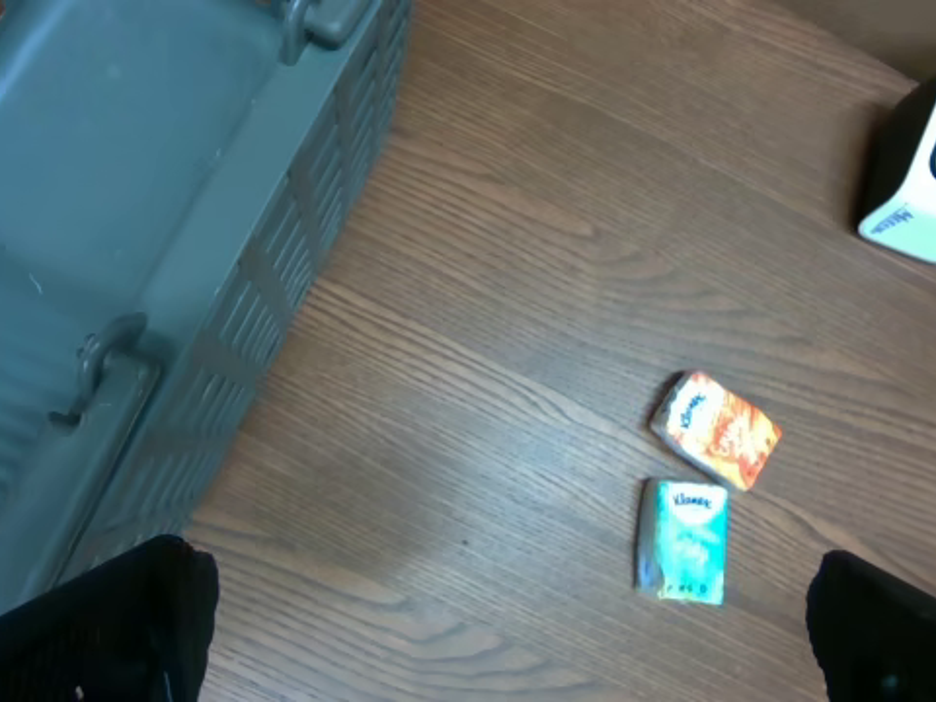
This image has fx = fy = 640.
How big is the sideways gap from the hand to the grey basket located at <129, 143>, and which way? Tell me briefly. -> 23.7 cm left or so.
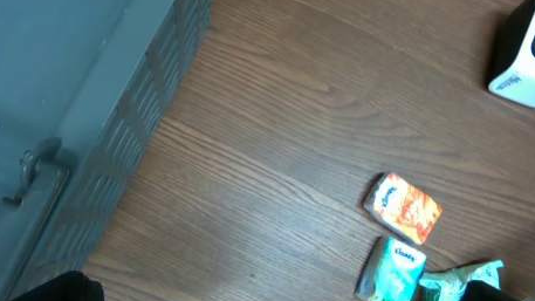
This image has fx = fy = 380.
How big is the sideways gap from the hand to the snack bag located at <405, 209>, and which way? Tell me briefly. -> 14.1 cm right or so.
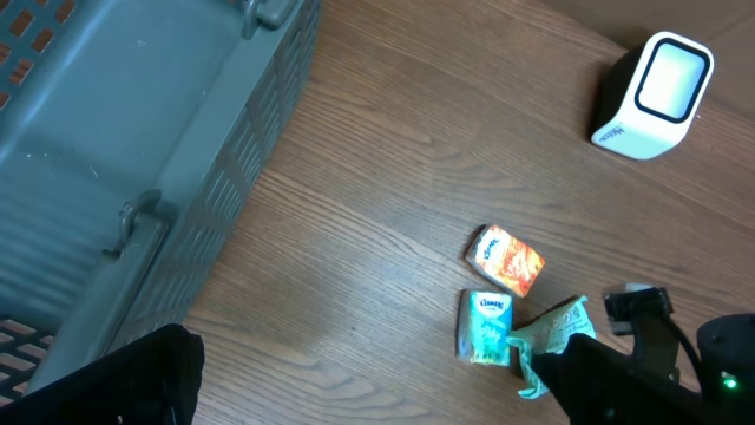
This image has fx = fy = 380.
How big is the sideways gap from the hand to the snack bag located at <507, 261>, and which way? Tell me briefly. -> 14.1 cm right or so.
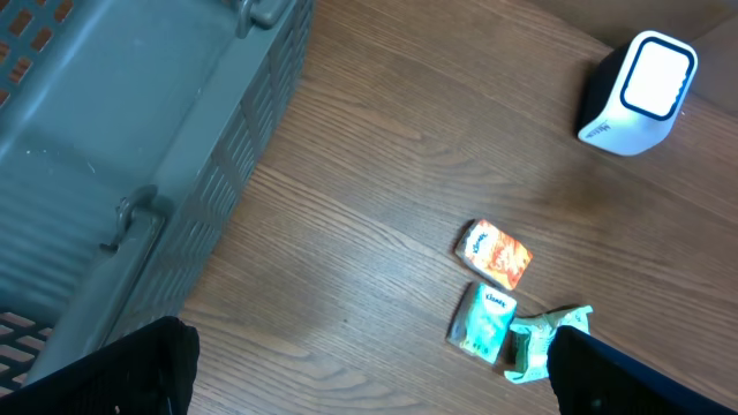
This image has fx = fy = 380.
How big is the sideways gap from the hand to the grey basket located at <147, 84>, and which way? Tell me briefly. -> 23.7 cm left or so.
